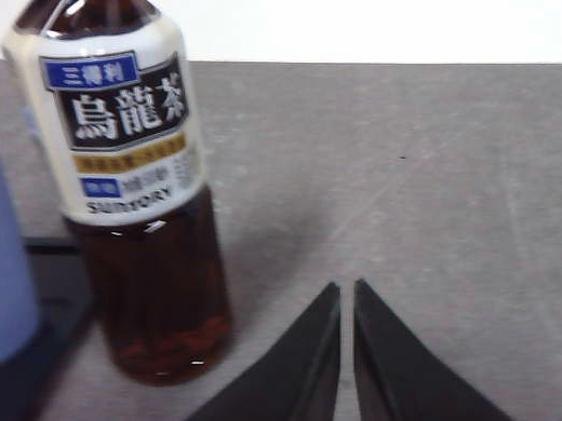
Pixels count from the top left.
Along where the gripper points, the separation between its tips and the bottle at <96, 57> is 6.3cm.
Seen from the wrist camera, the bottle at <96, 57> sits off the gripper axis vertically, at 5.2cm up.
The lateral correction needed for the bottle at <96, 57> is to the left.
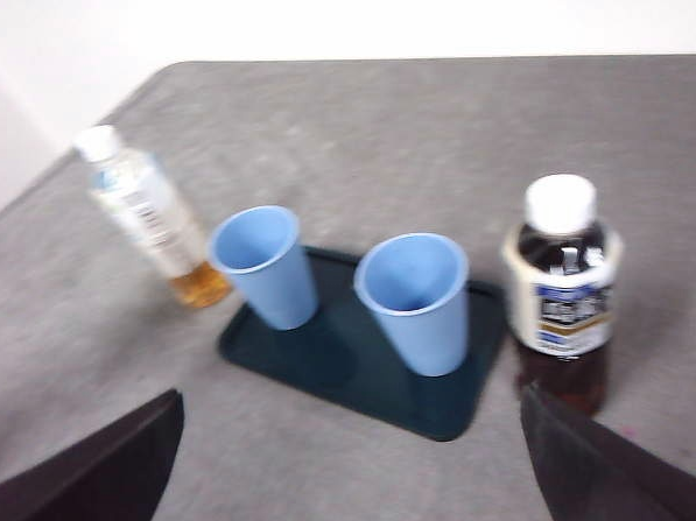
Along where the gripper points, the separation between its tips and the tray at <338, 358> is 32.6cm.
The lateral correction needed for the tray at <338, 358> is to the left.
